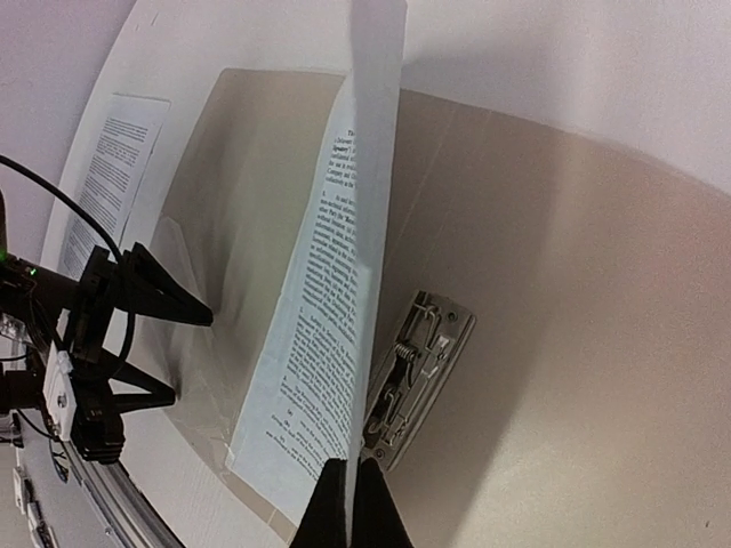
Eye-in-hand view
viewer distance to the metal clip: 20 cm
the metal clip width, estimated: 4 cm
